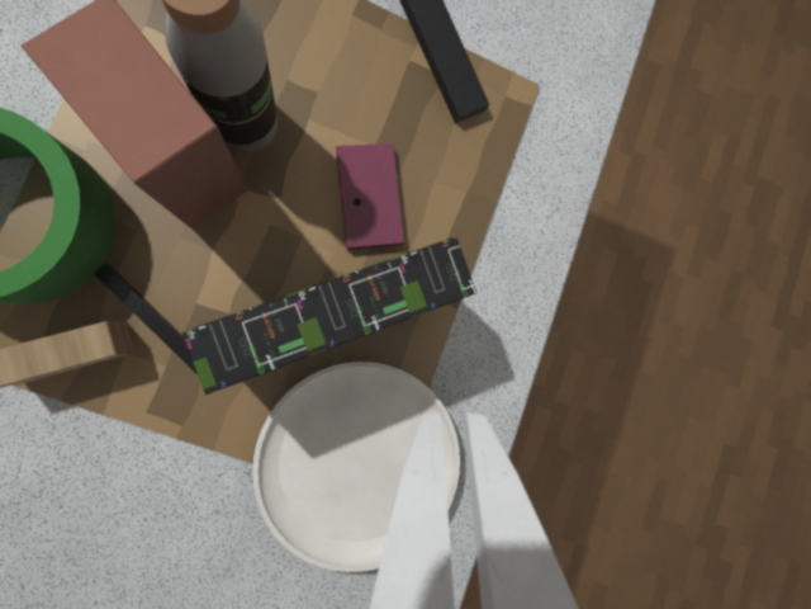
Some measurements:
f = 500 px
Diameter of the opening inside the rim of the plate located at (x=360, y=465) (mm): 125 millimeters
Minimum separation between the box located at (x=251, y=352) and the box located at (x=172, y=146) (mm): 64 millimeters
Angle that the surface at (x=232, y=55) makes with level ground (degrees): 72°
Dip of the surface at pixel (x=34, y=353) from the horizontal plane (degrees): 0°
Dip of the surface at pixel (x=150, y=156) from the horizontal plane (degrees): 0°
